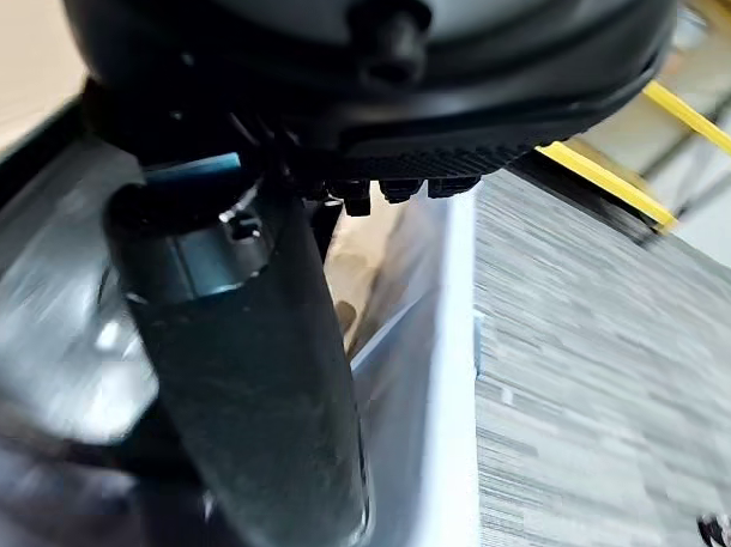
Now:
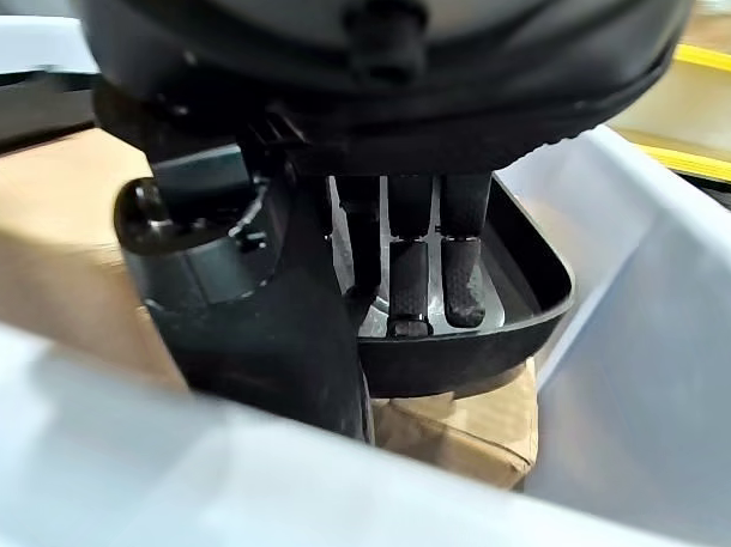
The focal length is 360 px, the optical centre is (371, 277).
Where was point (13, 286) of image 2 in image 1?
out of view
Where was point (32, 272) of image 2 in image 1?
out of view
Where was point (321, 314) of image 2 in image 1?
on the gripper
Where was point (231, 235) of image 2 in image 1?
moved
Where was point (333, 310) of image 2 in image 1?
on the gripper
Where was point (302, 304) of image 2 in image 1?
on the gripper
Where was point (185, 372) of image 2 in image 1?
on the gripper
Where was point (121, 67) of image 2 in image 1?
on the gripper
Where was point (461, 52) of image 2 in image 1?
on the gripper
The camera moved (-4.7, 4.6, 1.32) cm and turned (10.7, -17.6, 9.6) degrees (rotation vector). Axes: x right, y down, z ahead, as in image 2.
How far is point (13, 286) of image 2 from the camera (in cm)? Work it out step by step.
Match in image 1: out of view, so can't triangulate
Depth by eye ≈ 13.2 cm
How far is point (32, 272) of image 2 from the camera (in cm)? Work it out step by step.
Match in image 1: out of view, so can't triangulate
Depth by eye ≈ 13.4 cm
